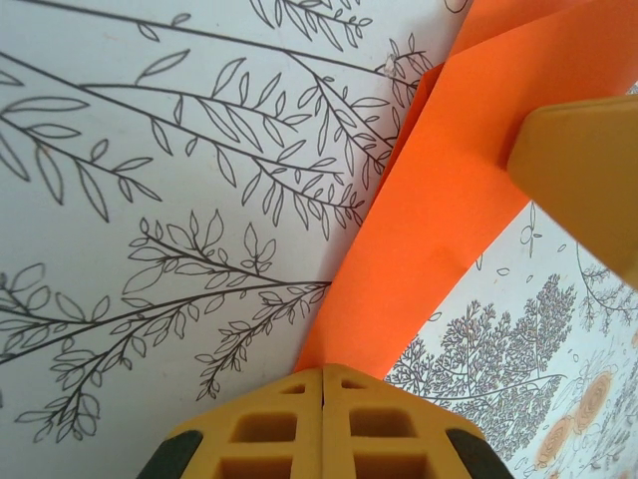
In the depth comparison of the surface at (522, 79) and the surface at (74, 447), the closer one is the surface at (74, 447).
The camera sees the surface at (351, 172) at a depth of 84 mm.
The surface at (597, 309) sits 188 mm from the camera.
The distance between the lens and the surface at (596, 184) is 76 mm.
